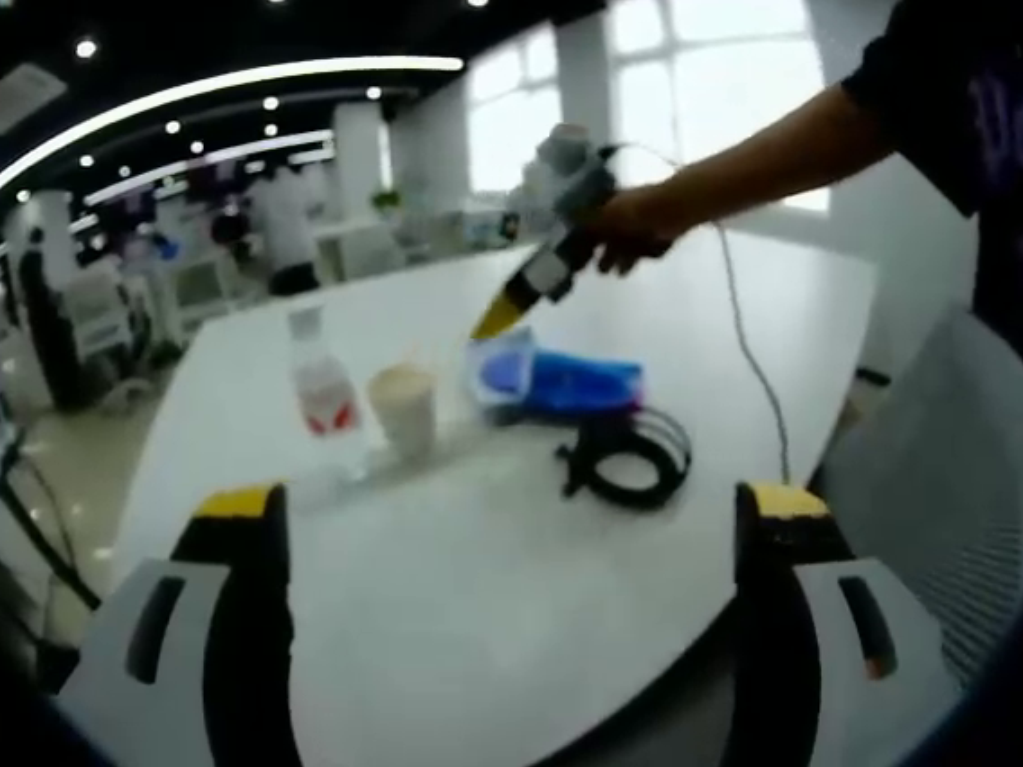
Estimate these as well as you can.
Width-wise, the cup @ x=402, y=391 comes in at 5.6 cm.
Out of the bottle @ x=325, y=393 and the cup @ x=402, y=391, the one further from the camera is the cup.
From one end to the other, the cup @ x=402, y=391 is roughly 9.9 cm.
